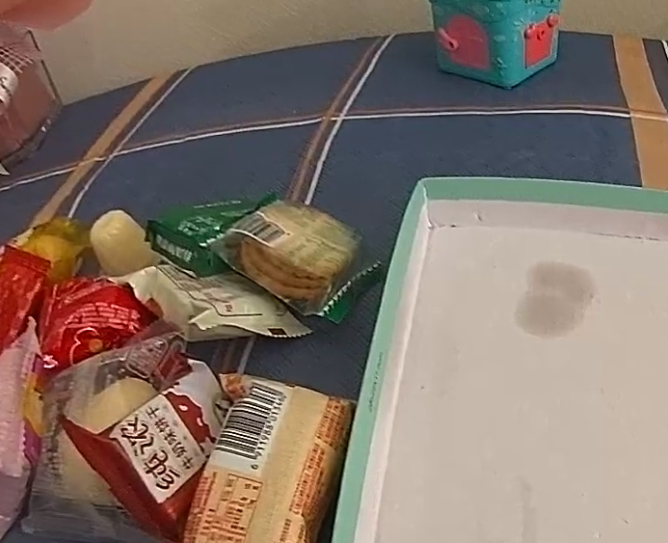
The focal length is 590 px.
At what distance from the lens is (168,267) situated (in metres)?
0.286

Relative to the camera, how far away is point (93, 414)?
22.6cm

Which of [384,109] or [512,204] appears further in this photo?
[384,109]

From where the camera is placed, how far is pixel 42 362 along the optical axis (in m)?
0.247

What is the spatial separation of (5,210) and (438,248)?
16.03 inches

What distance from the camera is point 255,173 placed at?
0.389m

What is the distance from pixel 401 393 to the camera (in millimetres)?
243

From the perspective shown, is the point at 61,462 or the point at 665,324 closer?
the point at 61,462

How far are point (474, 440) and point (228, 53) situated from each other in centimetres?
51.5

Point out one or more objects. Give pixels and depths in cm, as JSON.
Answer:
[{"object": "teal toy box", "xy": [496, 20], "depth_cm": 37.4}, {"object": "green biscuit sleeve", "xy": [270, 242], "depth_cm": 26.7}, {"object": "dark red packet", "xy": [149, 459], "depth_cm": 19.3}, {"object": "orange-and-cream packet", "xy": [255, 507], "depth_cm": 18.3}]

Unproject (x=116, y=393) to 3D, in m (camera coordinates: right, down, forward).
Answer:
(-0.092, 0.044, 0.233)

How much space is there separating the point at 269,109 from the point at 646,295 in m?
0.311

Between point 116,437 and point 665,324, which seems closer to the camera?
point 116,437

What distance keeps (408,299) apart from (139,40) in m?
0.502

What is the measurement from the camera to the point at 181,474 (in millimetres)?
199

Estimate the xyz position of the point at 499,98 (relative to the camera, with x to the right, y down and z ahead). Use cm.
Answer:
(10.7, -12.5, 39.5)

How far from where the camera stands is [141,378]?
243mm

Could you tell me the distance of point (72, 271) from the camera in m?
0.355
